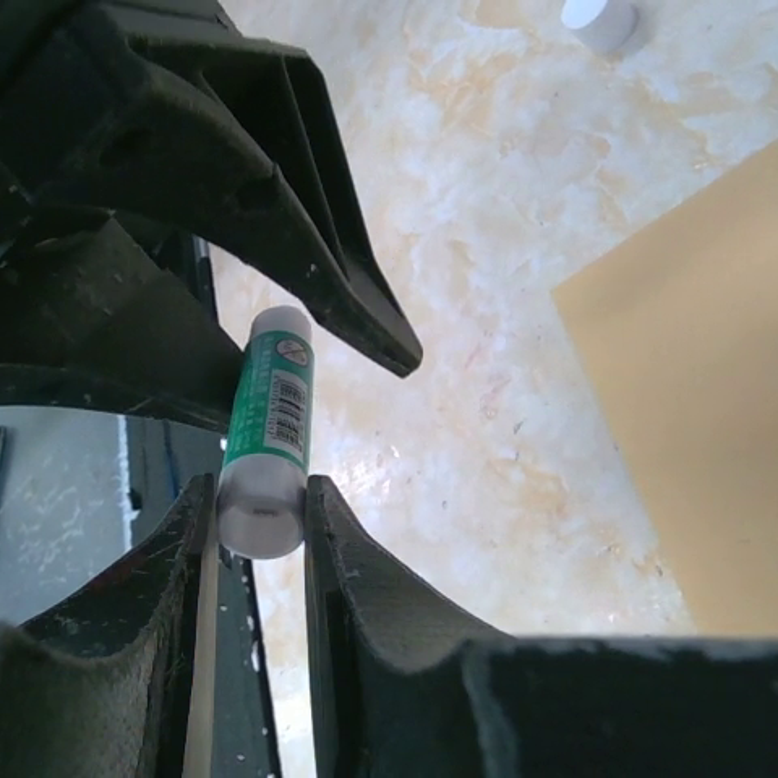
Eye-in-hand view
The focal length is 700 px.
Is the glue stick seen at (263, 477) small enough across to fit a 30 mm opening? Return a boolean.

True

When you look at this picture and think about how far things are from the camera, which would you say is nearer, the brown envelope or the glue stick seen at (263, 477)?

The glue stick

